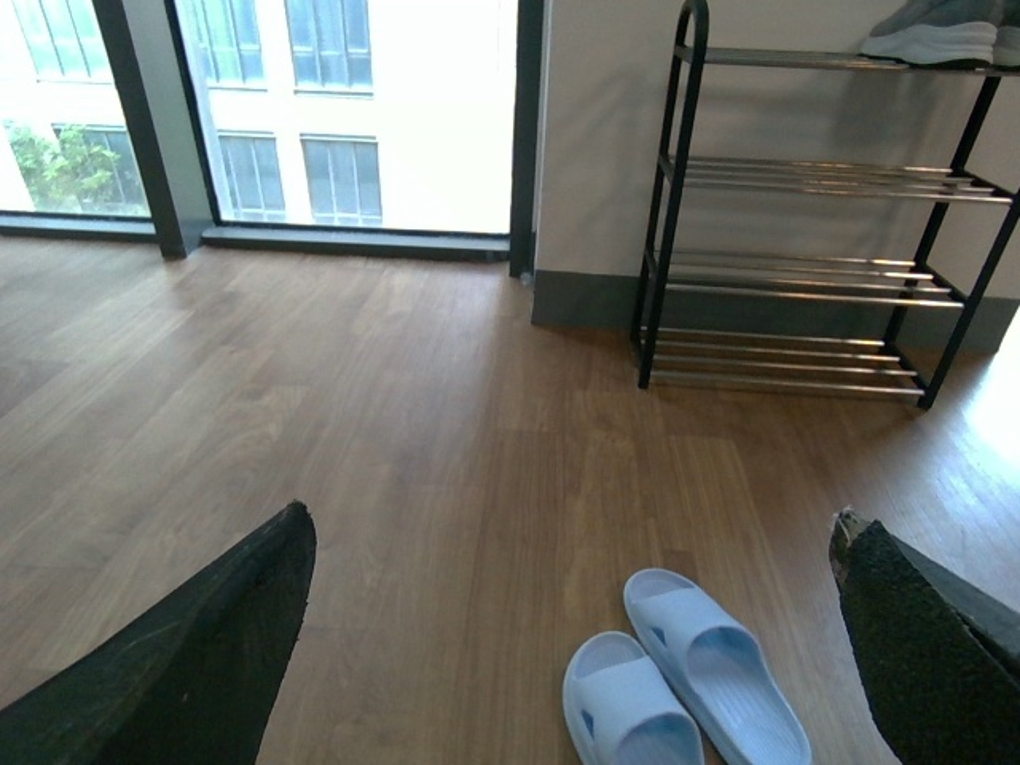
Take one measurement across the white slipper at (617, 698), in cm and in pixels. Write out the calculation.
Actual size: about 10.0 cm
Opposite edges: (563, 698), (674, 698)
Size in the image = 674 - 563 = 111 px
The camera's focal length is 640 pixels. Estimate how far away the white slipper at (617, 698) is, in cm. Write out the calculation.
Depth = focal length * actual size / size in the image = 640 * 10.0 / 111 = 57.7 cm
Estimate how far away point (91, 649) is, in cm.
63.4
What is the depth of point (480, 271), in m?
1.44
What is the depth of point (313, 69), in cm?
151.5
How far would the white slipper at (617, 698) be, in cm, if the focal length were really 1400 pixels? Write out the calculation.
Depth = focal length * actual size / size in the image = 1400 * 10.0 / 111 = 126.1 cm
